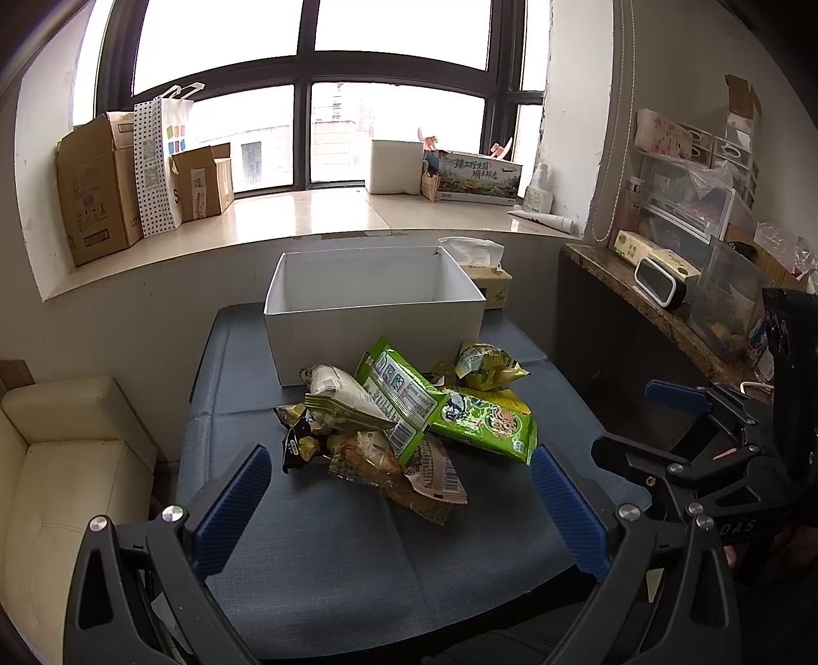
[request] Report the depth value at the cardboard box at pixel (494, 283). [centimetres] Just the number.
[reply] 58.4
